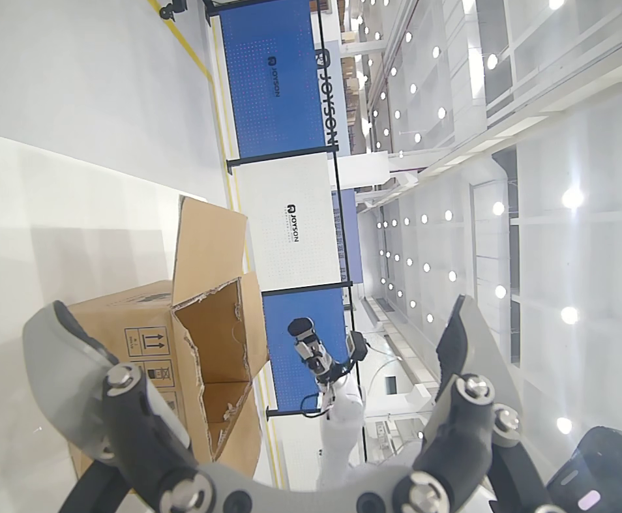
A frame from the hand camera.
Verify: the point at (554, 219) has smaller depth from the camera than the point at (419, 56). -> yes
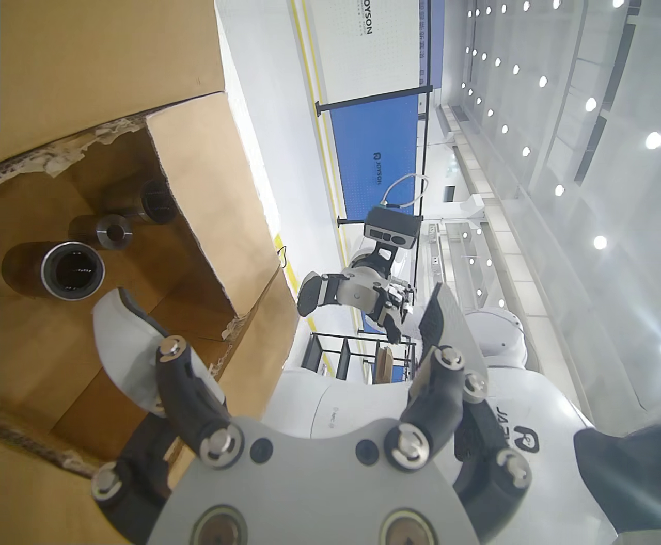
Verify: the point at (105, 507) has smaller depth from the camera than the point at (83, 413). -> yes
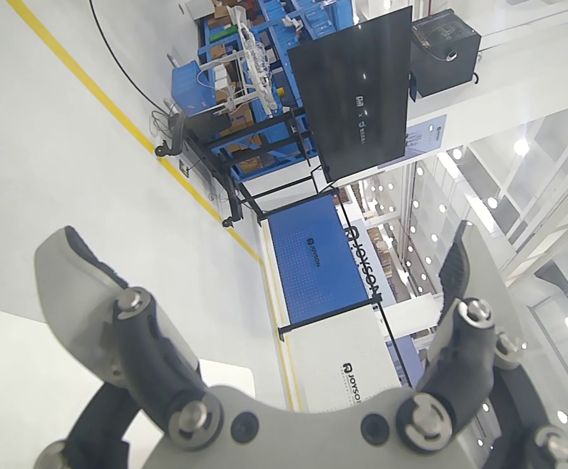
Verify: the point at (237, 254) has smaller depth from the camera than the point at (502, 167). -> yes
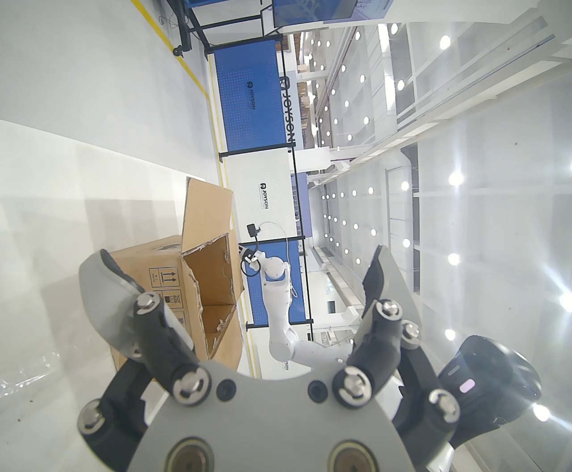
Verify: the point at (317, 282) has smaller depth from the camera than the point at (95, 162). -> no
